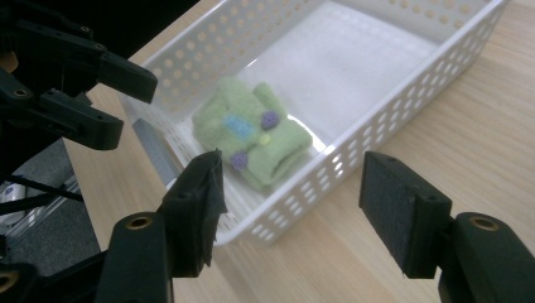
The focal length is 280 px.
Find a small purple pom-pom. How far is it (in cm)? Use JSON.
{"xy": [270, 116], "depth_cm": 24.3}
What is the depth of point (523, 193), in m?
0.194
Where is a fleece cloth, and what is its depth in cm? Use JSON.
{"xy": [244, 126], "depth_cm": 24.2}
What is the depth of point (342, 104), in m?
0.275
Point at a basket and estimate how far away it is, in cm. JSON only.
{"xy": [357, 59], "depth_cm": 29.3}
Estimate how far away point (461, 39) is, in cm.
17.8
